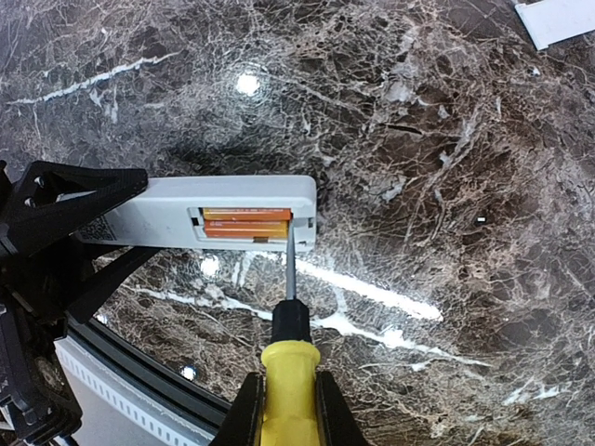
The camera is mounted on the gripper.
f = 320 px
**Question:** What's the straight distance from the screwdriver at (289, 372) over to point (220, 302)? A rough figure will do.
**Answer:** about 0.13 m

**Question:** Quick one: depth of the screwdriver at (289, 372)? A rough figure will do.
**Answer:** about 0.09 m

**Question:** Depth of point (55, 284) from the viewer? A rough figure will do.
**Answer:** about 0.14 m

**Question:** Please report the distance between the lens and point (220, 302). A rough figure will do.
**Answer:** about 0.21 m

